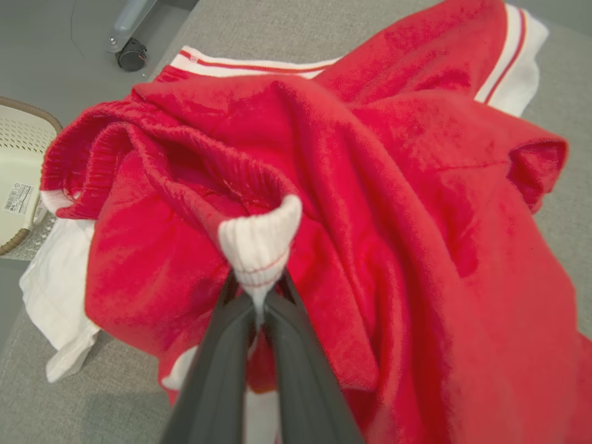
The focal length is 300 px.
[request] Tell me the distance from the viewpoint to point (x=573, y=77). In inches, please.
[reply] 10.3 in
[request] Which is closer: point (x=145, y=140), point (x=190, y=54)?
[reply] point (x=145, y=140)
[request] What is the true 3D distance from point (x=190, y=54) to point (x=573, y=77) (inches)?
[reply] 12.4 in
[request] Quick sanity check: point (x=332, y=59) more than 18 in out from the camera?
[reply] nope
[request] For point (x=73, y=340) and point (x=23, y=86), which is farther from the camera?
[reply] point (x=23, y=86)
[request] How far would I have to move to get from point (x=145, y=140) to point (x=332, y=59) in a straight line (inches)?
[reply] 6.4 in
